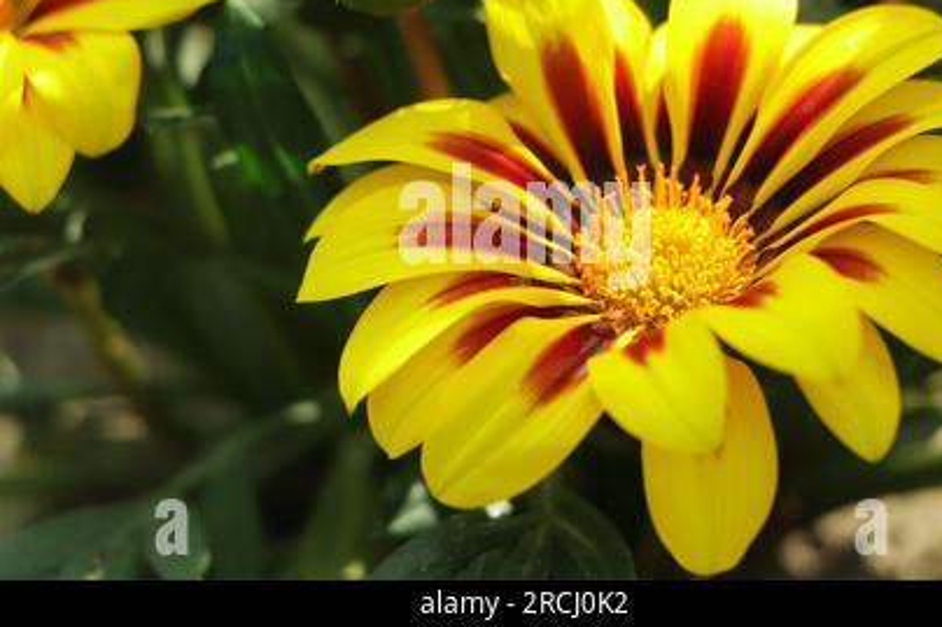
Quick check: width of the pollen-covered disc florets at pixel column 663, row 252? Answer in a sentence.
The estimated width of the pollen-covered disc florets at pixel column 663, row 252 is 20 mm.
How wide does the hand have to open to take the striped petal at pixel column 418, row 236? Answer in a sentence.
A grasp on the striped petal at pixel column 418, row 236 requires a jaw opening of about 12 mm.
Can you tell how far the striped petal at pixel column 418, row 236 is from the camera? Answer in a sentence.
The distance between the camera and the striped petal at pixel column 418, row 236 comes out to 294 mm.
